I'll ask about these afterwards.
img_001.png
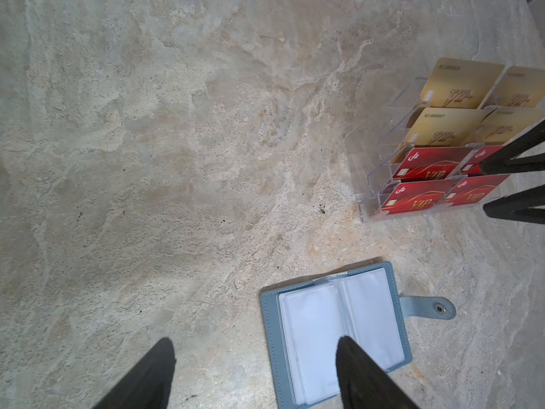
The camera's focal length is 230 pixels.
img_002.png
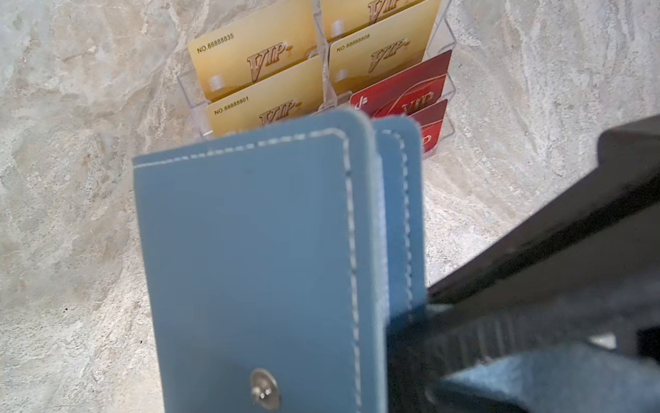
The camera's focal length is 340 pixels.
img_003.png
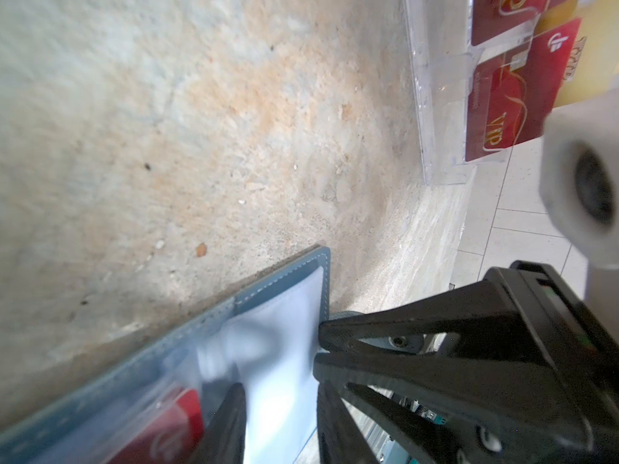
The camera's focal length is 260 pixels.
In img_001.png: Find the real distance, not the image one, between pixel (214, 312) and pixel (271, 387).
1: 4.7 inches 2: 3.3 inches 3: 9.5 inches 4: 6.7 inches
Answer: 2
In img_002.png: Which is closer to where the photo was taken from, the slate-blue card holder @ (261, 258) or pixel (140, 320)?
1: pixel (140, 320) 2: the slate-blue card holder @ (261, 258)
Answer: 2
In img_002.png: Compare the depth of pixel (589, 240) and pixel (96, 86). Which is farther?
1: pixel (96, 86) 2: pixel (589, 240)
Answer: 1
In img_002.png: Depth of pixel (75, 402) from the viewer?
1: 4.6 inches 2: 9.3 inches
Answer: 2
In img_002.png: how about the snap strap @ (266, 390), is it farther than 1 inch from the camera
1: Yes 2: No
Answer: 1
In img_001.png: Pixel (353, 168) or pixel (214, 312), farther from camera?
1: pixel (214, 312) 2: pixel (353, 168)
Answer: 2
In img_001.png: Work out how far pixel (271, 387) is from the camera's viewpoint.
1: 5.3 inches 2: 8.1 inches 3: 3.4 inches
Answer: 2
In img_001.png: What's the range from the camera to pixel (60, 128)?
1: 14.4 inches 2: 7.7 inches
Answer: 2
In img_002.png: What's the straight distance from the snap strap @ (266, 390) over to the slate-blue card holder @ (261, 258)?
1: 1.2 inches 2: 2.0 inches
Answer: 1
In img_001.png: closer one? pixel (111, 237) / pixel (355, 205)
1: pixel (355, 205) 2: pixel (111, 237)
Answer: 2
